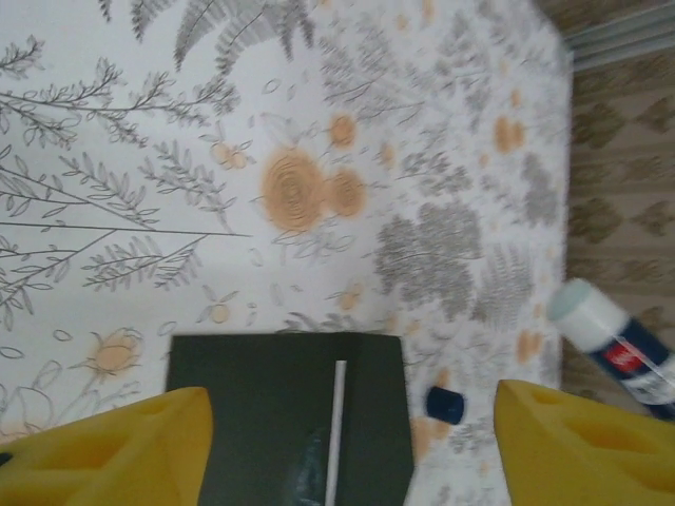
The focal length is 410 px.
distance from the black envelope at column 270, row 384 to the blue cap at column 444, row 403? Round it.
Somewhere around 16 centimetres.
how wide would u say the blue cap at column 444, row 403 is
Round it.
Around 3 centimetres, I'd say.
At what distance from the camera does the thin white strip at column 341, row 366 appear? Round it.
Approximately 26 centimetres.
